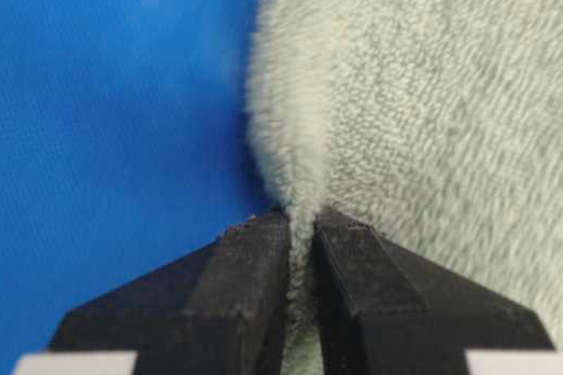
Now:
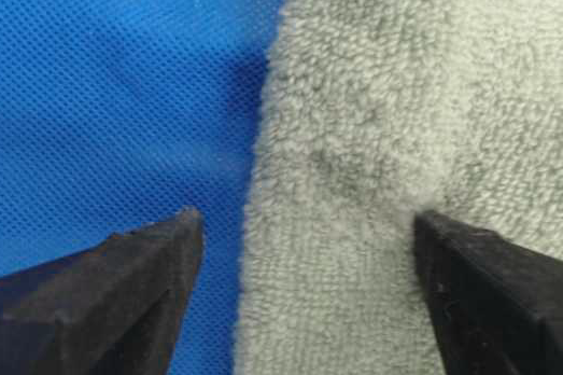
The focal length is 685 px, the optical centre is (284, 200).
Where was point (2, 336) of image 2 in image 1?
on the gripper
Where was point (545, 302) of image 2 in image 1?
on the gripper
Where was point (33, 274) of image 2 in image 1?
on the gripper
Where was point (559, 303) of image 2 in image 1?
on the gripper
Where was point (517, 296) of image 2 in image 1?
on the gripper
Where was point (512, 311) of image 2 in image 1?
on the gripper
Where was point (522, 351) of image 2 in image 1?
on the gripper
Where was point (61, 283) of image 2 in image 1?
on the gripper
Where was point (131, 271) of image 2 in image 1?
on the gripper
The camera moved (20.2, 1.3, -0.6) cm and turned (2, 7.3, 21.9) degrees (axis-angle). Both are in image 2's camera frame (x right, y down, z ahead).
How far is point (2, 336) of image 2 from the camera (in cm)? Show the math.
In image 1: it moves with the camera, so can't triangulate
Estimated depth ≈ 9.1 cm
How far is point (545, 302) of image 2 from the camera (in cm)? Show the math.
In image 1: it moves with the camera, so can't triangulate
Estimated depth ≈ 9.9 cm
